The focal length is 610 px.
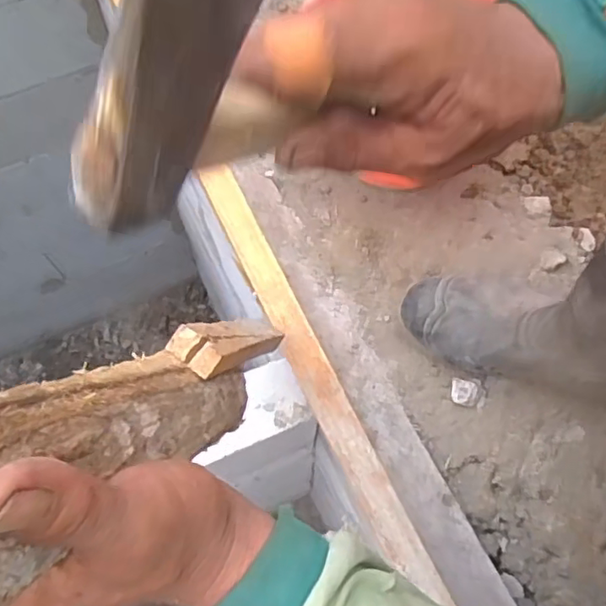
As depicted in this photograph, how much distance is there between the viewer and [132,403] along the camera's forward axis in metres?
0.287

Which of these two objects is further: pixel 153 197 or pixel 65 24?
pixel 65 24

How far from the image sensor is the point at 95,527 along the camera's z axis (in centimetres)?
19.4

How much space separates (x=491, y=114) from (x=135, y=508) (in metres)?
0.201

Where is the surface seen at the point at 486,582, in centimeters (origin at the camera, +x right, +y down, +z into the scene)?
(17.5, 26.6, 57.8)

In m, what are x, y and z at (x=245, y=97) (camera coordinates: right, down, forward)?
(-0.020, -0.070, 0.206)

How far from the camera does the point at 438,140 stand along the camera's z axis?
245 mm

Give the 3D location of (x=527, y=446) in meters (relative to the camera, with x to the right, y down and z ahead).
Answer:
(0.232, 0.148, 0.627)

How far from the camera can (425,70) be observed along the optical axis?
0.724 ft

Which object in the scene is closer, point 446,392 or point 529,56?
point 529,56

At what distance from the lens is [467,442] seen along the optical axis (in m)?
0.628

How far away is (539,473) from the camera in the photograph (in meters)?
0.622

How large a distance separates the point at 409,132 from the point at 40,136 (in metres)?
1.324

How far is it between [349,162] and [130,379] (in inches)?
6.00

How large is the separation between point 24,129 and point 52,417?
1296 millimetres

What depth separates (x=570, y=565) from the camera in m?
0.597

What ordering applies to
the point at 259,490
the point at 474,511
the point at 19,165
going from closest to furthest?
the point at 474,511, the point at 19,165, the point at 259,490

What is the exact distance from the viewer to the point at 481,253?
0.681 m

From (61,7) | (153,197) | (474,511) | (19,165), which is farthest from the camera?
(19,165)

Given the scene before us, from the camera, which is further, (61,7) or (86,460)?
(61,7)

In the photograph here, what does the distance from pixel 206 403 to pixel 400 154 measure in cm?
19.8

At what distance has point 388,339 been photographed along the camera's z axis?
669 mm

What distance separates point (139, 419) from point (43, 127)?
126.1 cm
